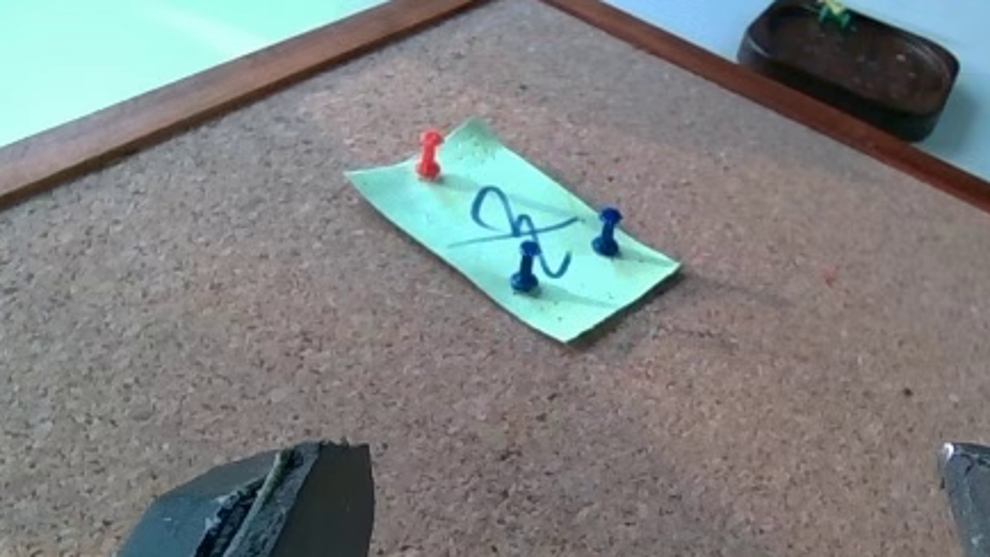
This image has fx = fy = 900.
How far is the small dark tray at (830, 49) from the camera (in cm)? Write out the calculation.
Actual span ≈ 8.8 cm
Endpoints: (757, 16), (945, 103)
Span in the image = √((945 − 757)² + (103 − 16)²) = 207 px
Distance = focal length × actual span ÷ span in the image = 900 × 8.8 ÷ 207 = 38.3 cm
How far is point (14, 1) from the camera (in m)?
0.279
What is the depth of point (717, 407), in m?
0.220
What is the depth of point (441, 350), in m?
0.214
